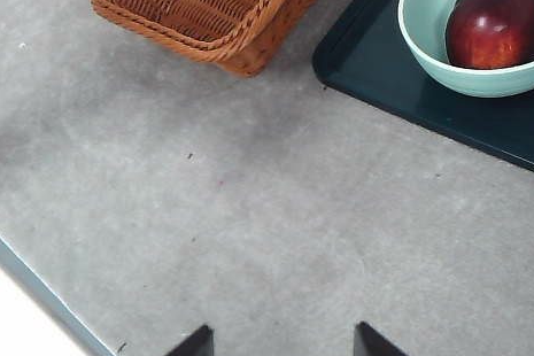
Along the line the hand is pointing, how far ahead of the fingertips does the basket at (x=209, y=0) lie? I need it in metres.
Answer: Roughly 0.42 m ahead of the tips.
The basket sideways from the fingers: how far? I need it in metres.
Answer: Best guess: 0.07 m to the left.
Tool frame: the basket's up/down offset from the tool axis? I need it in metres.
Answer: Looks like 0.08 m up.
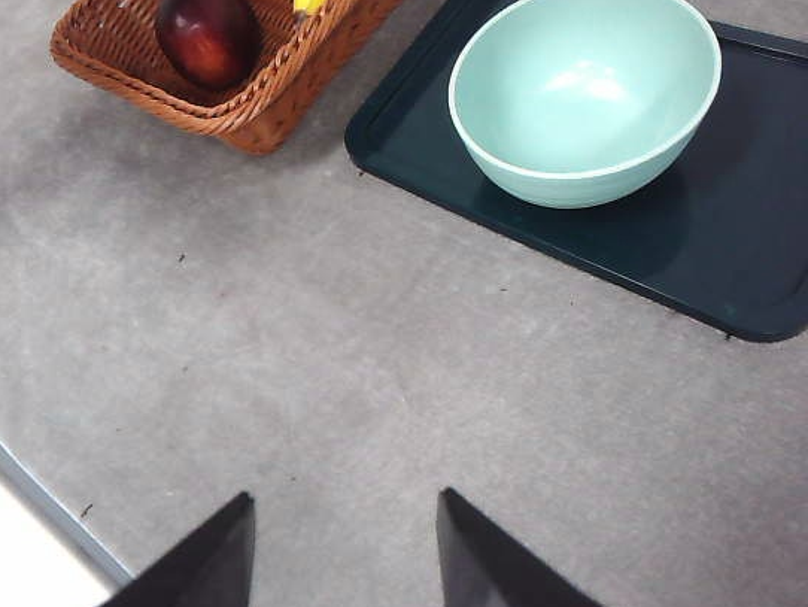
Along the line the hand is pointing, how far ahead of the fingertips does the green bowl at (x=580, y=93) lie? I need it in metres.
Answer: Roughly 0.29 m ahead of the tips.
The green bowl sideways from the fingers: how far? I need it in metres.
Answer: Best guess: 0.13 m to the right.
Tool frame: the green bowl's up/down offset from the tool axis? I need it in metres.
Answer: Looks like 0.07 m up.
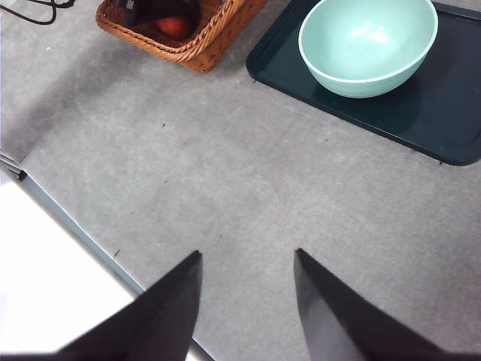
Along the line the hand is pointing, how far ahead of the fingertips does the dark tray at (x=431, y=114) lie? I need it in metres.
Answer: Roughly 0.21 m ahead of the tips.
The dark tray sideways from the fingers: how far? I need it in metres.
Answer: Best guess: 0.17 m to the right.
Tool frame: the green bowl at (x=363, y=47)'s up/down offset from the tool axis? I need it in metres.
Answer: Looks like 0.07 m up.
